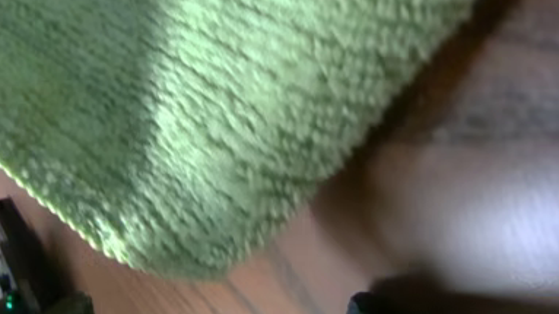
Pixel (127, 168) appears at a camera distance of nine centimetres.
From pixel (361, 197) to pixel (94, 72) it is six centimetres.
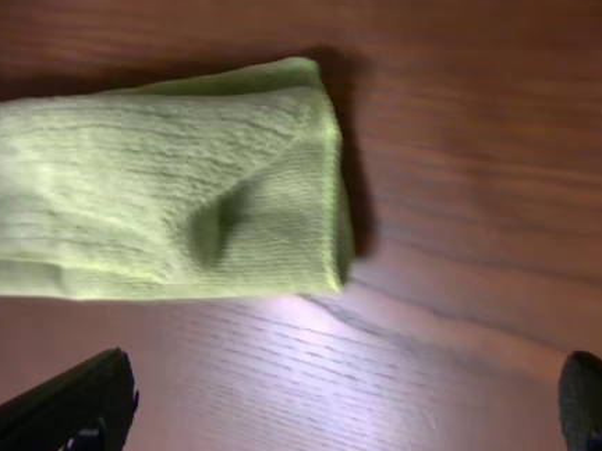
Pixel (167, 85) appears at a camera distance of twenty-one centimetres.
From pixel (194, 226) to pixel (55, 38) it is thirteen centimetres.
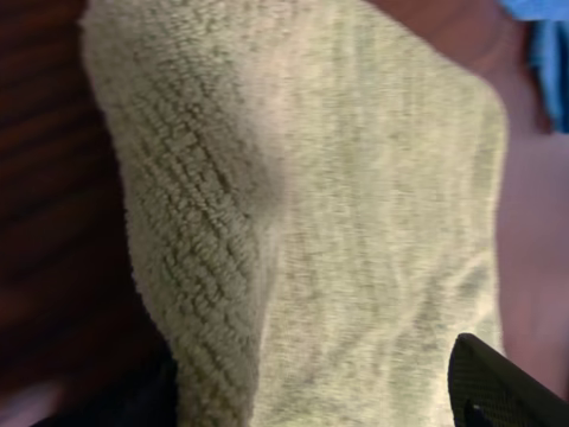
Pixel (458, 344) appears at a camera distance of nine centimetres.
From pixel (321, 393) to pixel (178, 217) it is nine centimetres.
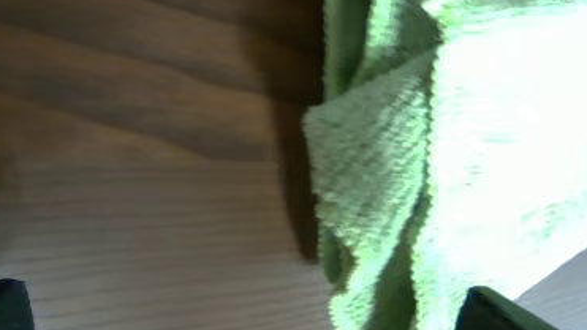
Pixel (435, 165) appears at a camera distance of thirteen centimetres.
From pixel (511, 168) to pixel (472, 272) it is three centimetres.
